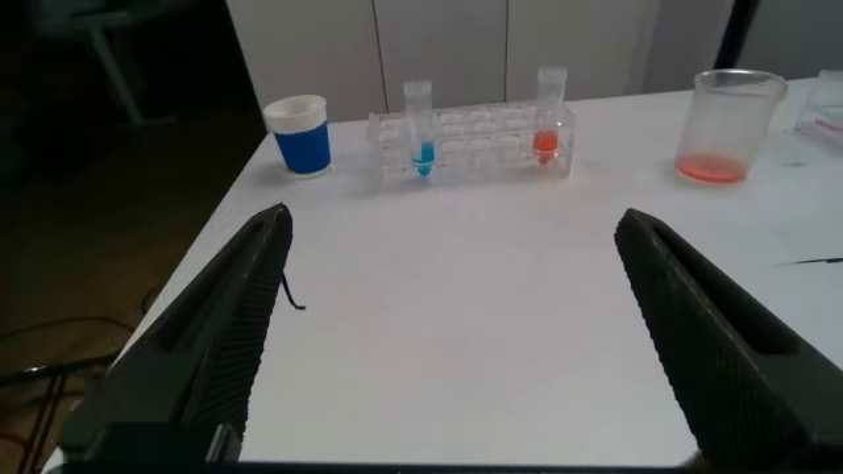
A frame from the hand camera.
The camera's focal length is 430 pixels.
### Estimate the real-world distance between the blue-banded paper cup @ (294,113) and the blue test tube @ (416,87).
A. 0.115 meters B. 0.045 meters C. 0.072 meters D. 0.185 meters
D

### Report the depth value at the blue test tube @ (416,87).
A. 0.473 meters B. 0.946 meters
A

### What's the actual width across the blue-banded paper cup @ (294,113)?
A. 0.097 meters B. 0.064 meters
B

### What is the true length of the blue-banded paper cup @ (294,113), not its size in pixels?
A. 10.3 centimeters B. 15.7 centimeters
A

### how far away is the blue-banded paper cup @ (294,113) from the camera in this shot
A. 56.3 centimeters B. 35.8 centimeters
A

